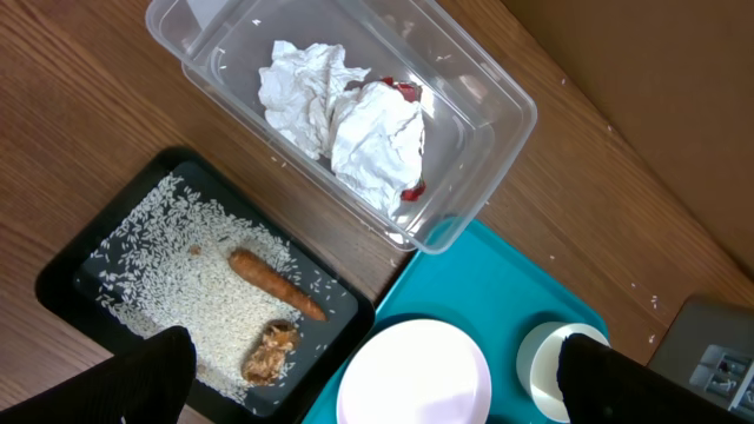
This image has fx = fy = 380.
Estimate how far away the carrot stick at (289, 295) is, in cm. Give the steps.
Actual size ~ 11.9 cm
Edges: (231, 254), (323, 319)
Size in the image = sqrt((323 - 231)**2 + (319 - 254)**2) = 113 px
Depth = focal length * actual size / size in the image = 380 * 11.9 / 113 = 40.0 cm
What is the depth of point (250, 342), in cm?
40.4
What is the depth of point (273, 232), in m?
0.411
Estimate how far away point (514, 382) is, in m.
0.490
